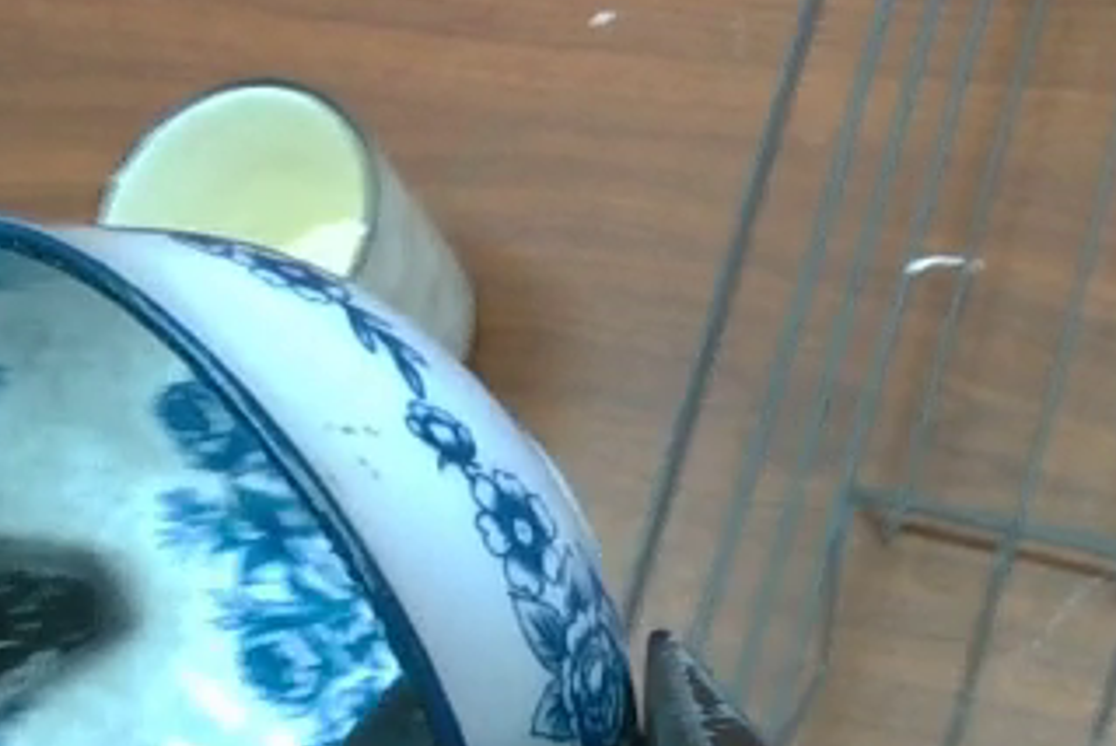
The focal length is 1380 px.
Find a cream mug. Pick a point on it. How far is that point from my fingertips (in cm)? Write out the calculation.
Where the fingertips would meet: at (560, 670), depth ≈ 14.9 cm
Cream mug: at (285, 183), depth ≈ 41.0 cm
Forward = object depth - fingertip depth = 41.0 - 14.9 = 26.1 cm
Right of the fingertips ≈ -8.5 cm
Down from the fingertips ≈ -11.3 cm
Distance = √(forward² + right² + down²) = √(26.1² + (-8.5)² + (-11.3)²) = 29.7 cm
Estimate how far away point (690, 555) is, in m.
0.405
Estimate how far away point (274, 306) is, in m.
0.122
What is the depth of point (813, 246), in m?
0.415
